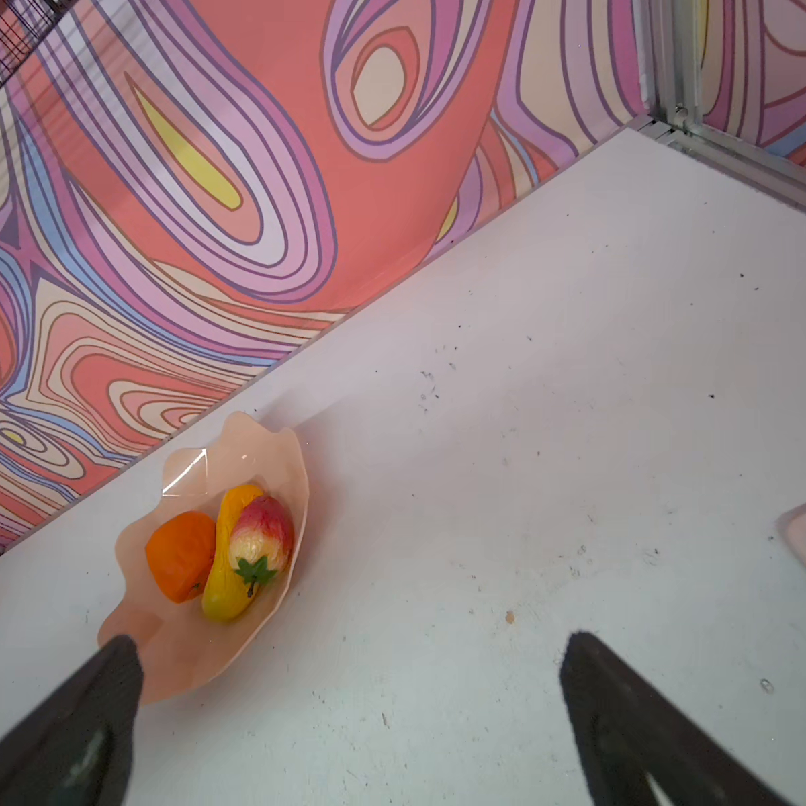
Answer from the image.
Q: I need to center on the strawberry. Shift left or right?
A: left
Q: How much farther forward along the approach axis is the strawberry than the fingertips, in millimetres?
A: about 225 millimeters
